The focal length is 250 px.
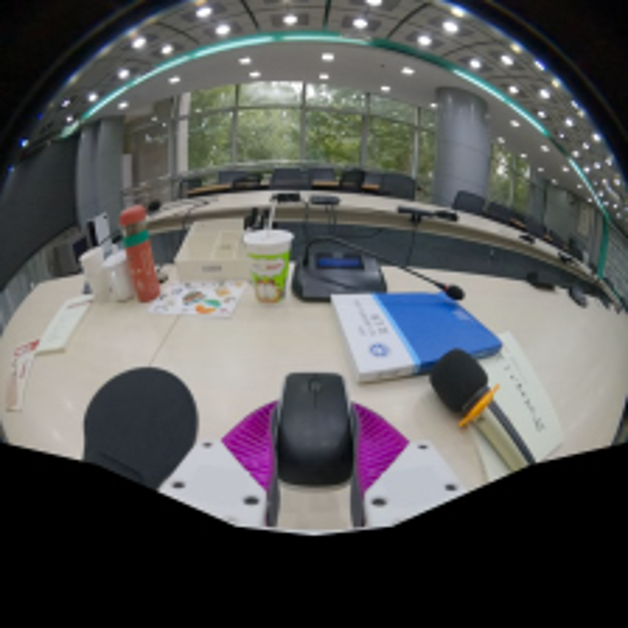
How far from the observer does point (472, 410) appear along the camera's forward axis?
0.759 feet

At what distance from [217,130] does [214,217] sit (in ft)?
13.107

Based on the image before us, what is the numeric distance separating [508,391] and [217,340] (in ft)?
1.635

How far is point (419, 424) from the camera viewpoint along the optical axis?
27.1 centimetres

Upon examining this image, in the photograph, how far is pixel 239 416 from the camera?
27.6 centimetres

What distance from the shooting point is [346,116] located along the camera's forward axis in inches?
146.99

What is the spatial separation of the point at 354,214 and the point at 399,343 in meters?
1.347

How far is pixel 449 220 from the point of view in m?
1.519

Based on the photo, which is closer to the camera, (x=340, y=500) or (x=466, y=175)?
(x=340, y=500)

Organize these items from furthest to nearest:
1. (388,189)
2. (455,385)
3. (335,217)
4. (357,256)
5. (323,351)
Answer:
(388,189) → (335,217) → (357,256) → (323,351) → (455,385)

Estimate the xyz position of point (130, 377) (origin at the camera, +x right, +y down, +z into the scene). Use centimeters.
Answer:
(-29.1, 10.1, 29.5)

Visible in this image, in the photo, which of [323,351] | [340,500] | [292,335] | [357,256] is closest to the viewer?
[340,500]

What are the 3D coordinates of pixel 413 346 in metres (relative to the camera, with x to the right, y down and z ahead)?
(0.153, 0.051, 0.356)

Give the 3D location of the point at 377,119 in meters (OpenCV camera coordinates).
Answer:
(1.304, -4.041, 3.755)

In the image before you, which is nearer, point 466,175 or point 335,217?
point 335,217

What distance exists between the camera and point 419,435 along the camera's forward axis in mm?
256

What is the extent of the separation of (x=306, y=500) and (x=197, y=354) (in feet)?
0.900

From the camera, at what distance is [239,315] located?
45.5 cm

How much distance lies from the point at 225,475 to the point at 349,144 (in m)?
5.393

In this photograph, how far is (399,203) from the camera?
1889 millimetres

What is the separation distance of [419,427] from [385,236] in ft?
6.082

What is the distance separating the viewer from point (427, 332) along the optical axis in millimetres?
386
